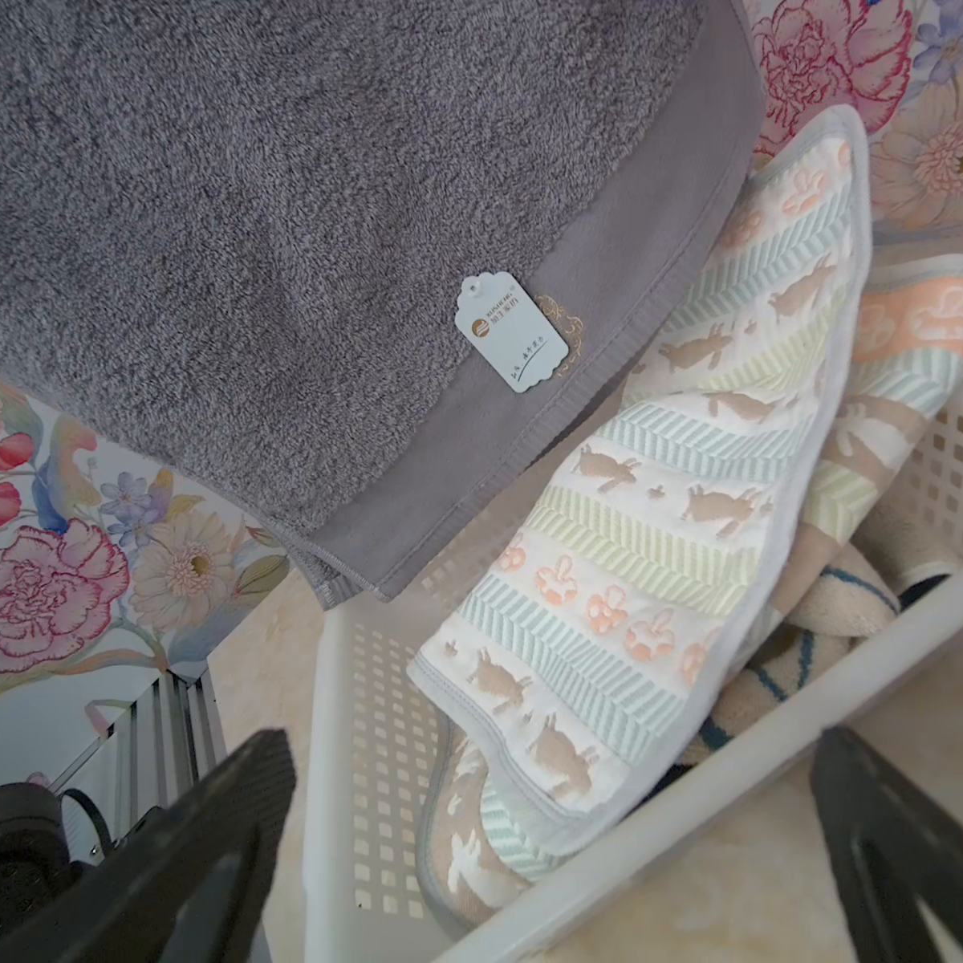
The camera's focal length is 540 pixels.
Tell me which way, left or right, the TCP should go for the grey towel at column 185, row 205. left
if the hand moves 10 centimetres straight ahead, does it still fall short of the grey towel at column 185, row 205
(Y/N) Y
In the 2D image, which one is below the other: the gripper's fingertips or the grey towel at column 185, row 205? the gripper's fingertips
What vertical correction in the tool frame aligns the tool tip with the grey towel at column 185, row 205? up by 8 centimetres
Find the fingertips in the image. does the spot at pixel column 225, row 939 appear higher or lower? lower
